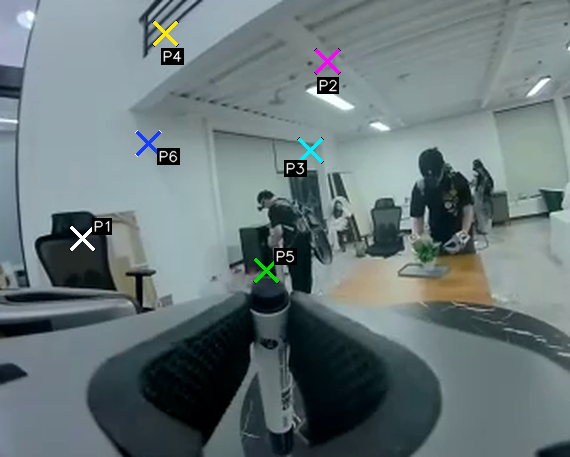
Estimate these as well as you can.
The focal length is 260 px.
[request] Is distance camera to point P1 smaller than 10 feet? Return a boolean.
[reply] True
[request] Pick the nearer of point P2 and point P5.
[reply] Point P2.
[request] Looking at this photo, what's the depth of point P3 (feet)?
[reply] About 22 feet.
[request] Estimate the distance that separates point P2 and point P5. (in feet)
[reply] About 10 feet.
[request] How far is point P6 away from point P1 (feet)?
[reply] About 6 feet.
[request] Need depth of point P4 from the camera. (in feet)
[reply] About 8 feet.
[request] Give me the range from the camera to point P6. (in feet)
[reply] About 10 feet.
